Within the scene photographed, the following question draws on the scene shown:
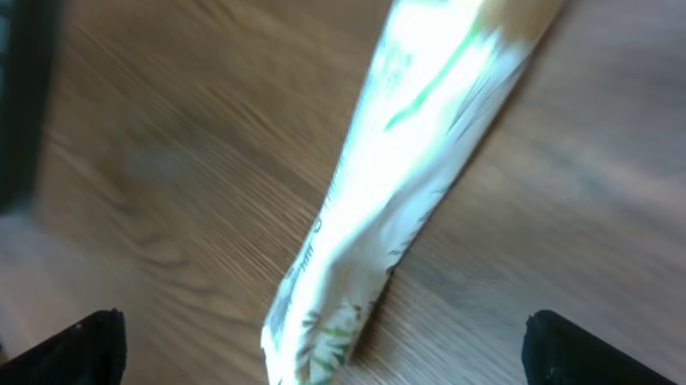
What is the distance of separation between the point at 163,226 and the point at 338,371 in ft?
0.56

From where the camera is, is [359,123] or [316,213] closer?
[359,123]

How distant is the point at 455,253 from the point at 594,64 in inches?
3.44

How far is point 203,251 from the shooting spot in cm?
28.0

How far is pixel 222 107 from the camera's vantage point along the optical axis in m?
0.26

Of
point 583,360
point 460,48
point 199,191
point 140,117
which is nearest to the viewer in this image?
point 583,360

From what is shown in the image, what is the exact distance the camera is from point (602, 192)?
16.2cm

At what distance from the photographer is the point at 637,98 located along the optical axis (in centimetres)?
15.4

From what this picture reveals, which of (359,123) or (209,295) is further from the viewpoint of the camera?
(209,295)

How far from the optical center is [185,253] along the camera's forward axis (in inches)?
11.45

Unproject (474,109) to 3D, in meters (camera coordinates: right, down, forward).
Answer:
(0.045, -0.028, 0.156)

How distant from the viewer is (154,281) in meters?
0.31

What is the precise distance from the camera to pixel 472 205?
0.19m

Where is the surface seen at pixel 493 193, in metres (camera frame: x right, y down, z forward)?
(0.059, 0.000, 0.183)

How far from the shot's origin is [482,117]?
162 millimetres

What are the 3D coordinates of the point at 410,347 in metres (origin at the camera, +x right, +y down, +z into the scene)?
(0.030, 0.069, 0.209)

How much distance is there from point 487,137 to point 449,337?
0.279 ft

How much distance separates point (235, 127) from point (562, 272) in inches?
6.99

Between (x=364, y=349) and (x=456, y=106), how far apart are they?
0.13 m

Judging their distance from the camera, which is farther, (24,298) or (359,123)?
(24,298)

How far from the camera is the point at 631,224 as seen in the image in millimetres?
159

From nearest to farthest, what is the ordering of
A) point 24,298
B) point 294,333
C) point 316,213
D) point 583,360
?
point 583,360
point 294,333
point 316,213
point 24,298

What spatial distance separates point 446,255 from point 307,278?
0.202ft
